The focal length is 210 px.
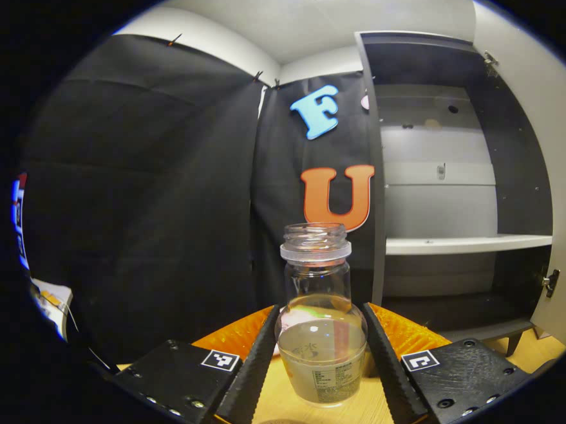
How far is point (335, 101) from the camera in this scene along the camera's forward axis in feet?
2.711

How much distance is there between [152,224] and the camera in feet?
2.105

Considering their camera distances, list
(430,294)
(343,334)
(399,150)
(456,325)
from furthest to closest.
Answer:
(399,150), (430,294), (456,325), (343,334)

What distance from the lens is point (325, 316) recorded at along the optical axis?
9.7 centimetres

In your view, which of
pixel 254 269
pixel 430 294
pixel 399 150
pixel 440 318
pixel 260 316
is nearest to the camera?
pixel 260 316

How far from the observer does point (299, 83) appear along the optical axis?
94.9cm

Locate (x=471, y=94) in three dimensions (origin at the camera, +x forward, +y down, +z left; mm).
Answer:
(348, -464, -580)

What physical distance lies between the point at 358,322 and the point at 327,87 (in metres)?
1.111

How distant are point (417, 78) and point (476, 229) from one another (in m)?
0.581

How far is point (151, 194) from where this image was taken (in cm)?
64.3

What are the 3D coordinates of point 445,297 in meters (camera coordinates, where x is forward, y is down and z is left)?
(0.361, 0.255, -0.401)

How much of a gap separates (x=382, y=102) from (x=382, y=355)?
0.721 metres

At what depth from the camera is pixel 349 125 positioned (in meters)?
0.770

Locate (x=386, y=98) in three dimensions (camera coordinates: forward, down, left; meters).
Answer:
(0.521, -0.434, -0.313)

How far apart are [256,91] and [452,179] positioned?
107.4 cm

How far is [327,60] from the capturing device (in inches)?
37.24

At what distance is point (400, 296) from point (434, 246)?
1.032 ft

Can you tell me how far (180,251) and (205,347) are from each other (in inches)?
27.86

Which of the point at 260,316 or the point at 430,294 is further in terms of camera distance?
the point at 430,294

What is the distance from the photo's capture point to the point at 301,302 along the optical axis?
0.104 metres

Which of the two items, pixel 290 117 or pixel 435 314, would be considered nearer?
pixel 435 314

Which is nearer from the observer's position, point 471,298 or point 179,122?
point 471,298

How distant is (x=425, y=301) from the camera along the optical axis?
37.3 centimetres
